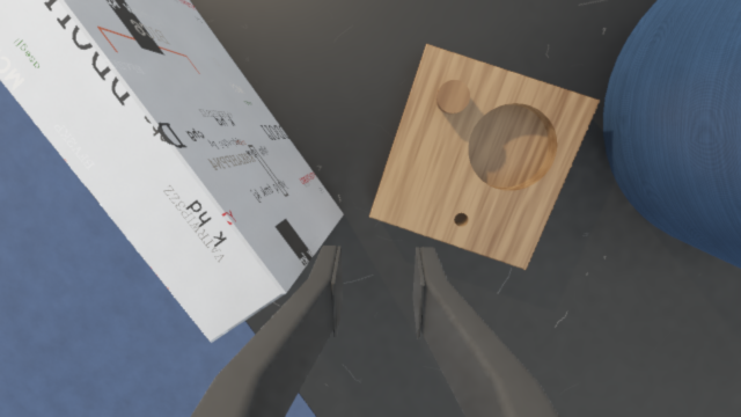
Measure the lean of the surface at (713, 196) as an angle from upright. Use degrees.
1 degree

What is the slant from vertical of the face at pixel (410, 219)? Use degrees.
90 degrees

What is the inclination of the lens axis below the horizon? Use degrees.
78 degrees

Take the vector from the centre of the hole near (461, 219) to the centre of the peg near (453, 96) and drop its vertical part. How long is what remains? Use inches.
2.3 in

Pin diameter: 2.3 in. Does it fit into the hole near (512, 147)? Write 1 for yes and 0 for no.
0

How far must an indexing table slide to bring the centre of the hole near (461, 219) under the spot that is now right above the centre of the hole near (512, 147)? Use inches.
1.6 in

